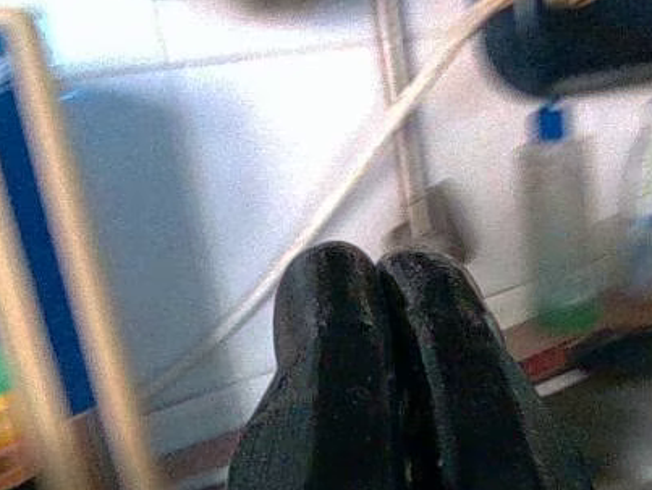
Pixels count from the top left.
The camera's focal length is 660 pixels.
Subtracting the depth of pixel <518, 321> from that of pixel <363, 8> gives -8.9 cm.
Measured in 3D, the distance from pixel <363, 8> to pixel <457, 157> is 15.1 cm.
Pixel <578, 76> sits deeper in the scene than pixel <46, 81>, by 29.3 cm.
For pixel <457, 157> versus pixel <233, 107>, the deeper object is pixel <457, 157>.
